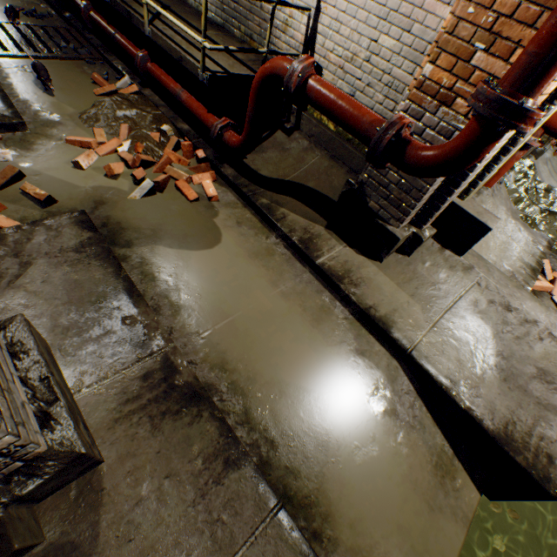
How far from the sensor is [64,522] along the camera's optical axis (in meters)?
1.32

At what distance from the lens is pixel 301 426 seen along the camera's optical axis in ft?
6.91

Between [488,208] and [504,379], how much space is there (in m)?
2.60

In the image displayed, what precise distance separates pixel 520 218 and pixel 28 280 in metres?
6.41

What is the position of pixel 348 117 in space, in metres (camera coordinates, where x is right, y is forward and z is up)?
(0.55, 2.21, 1.28)

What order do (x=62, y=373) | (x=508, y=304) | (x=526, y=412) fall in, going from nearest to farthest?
(x=62, y=373)
(x=526, y=412)
(x=508, y=304)

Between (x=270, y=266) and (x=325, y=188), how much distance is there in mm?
1461

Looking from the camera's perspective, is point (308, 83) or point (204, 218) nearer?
point (308, 83)

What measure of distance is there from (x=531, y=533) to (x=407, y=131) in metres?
10.3

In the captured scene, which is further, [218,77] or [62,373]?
[218,77]

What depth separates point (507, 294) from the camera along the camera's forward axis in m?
3.01

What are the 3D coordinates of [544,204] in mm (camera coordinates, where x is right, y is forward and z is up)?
(4814, 5043, 1332)

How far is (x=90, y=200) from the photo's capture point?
2.90 meters

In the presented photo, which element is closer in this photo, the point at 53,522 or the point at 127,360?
the point at 53,522

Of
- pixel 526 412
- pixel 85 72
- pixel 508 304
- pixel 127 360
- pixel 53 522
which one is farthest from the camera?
pixel 85 72

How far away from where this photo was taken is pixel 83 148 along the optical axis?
11.0ft

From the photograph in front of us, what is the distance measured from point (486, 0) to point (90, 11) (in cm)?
609

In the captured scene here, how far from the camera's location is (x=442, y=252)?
10.5 ft

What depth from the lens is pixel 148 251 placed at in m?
2.71

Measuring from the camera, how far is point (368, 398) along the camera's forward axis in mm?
2391

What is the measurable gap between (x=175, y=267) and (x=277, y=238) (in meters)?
1.22

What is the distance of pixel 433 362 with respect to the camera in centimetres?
263

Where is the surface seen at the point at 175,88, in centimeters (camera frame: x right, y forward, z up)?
(-144, 388, 265)
